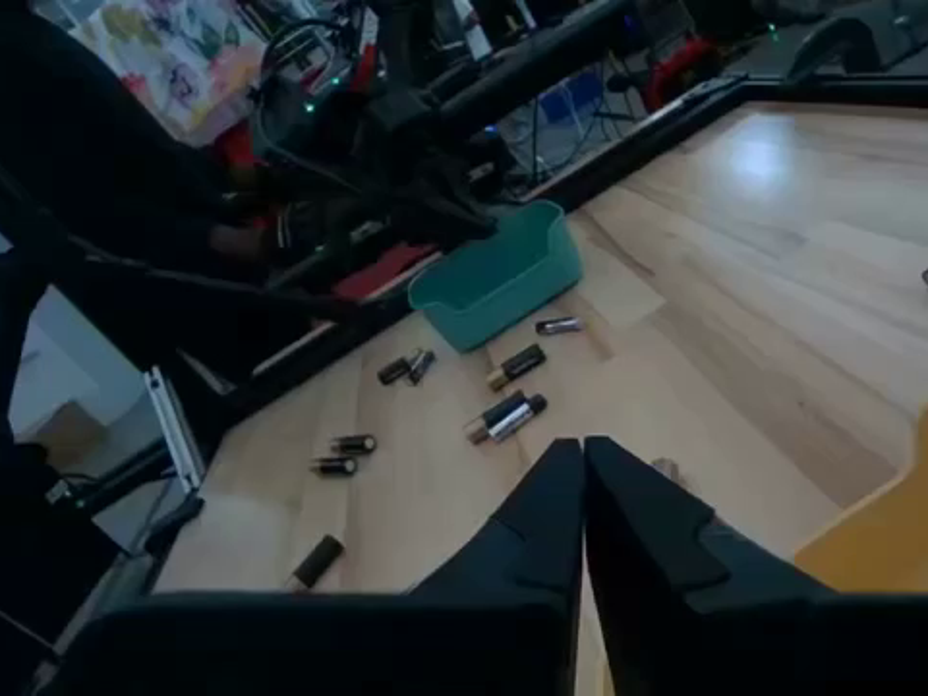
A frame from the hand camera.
Does the small battery @ (565,325) lie closer than 500 mm to the tips of the claw? Write 1 for yes and 0 for no. 1
